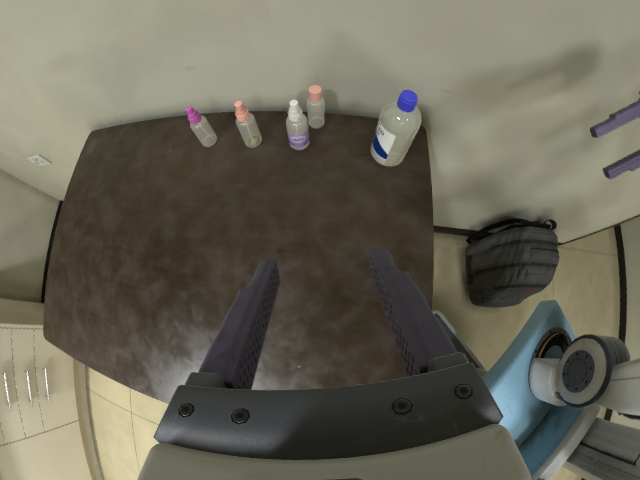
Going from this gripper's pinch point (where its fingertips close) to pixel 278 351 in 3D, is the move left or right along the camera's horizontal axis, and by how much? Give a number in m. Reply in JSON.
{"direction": "left", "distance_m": 0.069}

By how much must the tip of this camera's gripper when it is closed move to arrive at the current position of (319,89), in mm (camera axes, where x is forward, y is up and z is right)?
(225, 271, -3)

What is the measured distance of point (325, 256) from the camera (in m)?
0.425

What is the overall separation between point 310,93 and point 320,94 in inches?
0.69

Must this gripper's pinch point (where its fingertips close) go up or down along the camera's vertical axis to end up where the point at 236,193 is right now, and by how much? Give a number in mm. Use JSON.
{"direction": "up", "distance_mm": 101}

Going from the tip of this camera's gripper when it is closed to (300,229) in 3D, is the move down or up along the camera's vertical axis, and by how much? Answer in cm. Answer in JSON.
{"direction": "up", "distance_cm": 3.4}

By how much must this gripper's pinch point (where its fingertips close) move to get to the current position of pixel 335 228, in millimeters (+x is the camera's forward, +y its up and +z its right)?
(268, 35, 24)

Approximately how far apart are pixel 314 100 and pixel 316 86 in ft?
0.084

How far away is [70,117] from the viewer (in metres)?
0.449

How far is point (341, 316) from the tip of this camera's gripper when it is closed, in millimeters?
259

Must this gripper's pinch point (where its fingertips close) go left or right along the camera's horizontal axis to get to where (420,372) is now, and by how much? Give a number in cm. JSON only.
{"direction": "right", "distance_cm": 2.9}

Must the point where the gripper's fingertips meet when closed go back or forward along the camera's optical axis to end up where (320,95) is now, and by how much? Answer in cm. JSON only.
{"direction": "forward", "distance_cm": 23.4}

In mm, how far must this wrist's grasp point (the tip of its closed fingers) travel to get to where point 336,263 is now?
257

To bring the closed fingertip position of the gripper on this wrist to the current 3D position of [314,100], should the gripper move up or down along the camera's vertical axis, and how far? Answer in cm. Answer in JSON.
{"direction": "up", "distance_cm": 25.7}

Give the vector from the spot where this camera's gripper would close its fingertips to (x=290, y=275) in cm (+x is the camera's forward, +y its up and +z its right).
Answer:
(25.1, -4.1, -5.0)

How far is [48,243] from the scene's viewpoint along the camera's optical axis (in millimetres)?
1143

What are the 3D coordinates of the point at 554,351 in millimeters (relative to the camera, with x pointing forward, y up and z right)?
(298, -196, 413)

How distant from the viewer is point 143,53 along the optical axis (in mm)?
319

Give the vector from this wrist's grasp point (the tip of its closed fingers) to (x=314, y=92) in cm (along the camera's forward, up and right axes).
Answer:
(22.4, 26.4, -1.2)
